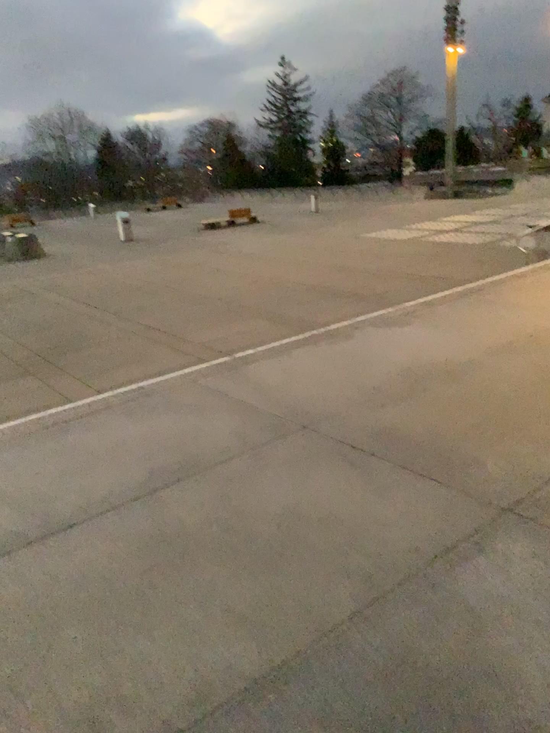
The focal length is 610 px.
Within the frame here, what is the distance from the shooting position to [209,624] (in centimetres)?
224

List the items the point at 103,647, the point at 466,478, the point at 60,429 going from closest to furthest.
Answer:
the point at 103,647
the point at 466,478
the point at 60,429

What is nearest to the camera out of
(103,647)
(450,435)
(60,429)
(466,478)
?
(103,647)

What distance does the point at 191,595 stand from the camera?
240cm

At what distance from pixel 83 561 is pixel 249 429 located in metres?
1.46

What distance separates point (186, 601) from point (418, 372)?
9.28ft

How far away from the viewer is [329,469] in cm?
331

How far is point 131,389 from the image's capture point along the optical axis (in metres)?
4.88

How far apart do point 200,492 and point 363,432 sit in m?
1.11

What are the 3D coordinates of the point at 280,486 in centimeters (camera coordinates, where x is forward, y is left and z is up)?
(317, -4, -67)

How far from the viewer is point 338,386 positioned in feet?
14.9

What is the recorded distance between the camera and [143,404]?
14.9ft

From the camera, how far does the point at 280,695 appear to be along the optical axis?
6.24 feet

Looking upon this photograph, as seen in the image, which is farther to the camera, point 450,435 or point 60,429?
point 60,429

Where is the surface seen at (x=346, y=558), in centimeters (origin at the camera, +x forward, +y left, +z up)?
(254, -30, -83)

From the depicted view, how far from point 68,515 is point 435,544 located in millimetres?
1787

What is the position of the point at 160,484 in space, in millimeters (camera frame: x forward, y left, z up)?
(3309, 616, -682)

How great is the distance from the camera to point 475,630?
82.3 inches

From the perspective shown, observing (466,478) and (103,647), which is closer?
(103,647)

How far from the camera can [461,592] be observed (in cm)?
227

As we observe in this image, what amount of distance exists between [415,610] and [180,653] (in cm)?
85

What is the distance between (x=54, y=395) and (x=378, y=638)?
3575 millimetres
